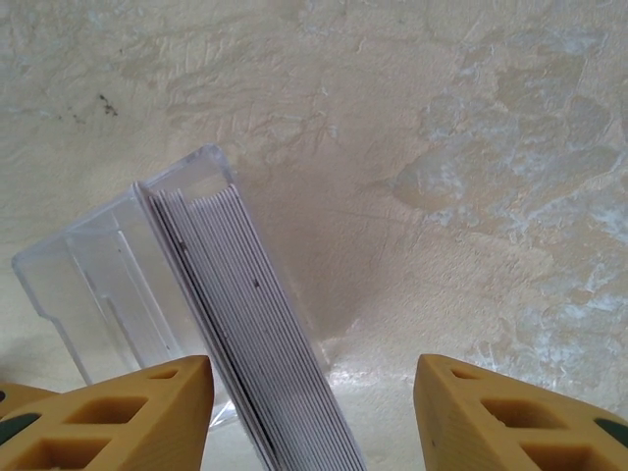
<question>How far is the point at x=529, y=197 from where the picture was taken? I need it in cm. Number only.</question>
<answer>15.1</answer>
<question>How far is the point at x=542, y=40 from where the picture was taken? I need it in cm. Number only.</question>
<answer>14.0</answer>
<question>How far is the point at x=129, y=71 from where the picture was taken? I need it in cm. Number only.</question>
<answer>16.8</answer>
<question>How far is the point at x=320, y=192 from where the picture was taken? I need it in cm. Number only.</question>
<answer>16.4</answer>
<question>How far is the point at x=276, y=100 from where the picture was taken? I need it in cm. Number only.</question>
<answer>16.0</answer>
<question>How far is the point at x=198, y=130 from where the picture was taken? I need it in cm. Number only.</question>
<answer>16.8</answer>
